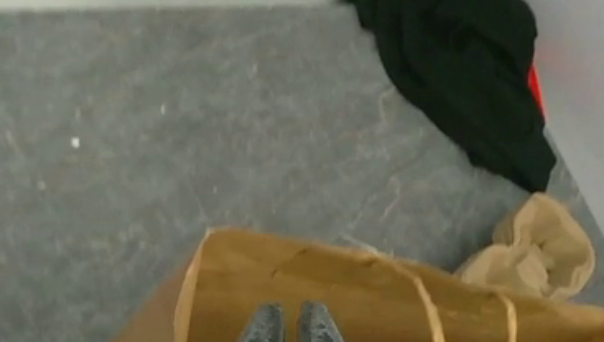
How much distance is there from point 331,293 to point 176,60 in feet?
1.420

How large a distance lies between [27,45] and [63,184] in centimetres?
14.8

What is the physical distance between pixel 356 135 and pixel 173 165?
22.7 centimetres

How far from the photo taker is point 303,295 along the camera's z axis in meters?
0.386

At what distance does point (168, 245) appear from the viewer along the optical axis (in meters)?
0.642

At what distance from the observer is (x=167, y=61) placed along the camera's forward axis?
2.441ft

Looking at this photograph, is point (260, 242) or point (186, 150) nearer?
point (260, 242)

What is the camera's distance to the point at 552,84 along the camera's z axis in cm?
101.6

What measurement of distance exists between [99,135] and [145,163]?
0.049 meters

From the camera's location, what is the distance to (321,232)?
2.384ft

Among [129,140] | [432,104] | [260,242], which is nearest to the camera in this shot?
[260,242]

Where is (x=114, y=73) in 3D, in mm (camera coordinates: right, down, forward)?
(-184, -95, 707)

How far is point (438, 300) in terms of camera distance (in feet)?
1.273

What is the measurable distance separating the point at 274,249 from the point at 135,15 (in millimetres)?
487

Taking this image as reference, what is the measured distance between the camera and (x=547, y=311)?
0.398 meters

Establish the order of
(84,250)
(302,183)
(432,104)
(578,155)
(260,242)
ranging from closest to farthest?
(260,242), (84,250), (302,183), (432,104), (578,155)

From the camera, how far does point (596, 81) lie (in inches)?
37.87

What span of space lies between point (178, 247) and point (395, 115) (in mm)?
337

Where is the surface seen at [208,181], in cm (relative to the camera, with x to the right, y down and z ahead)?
(-9.1, 1.1, 69.4)

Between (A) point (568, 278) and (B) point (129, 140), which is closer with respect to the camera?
(B) point (129, 140)

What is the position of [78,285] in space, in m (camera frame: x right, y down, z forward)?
(-0.187, 0.096, 0.588)

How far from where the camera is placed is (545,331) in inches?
16.47

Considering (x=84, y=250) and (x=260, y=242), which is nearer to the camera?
(x=260, y=242)
